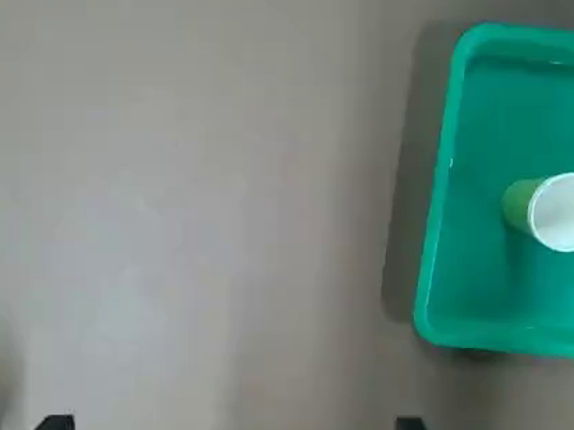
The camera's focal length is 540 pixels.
* **green tray position in the image:** [474, 273]
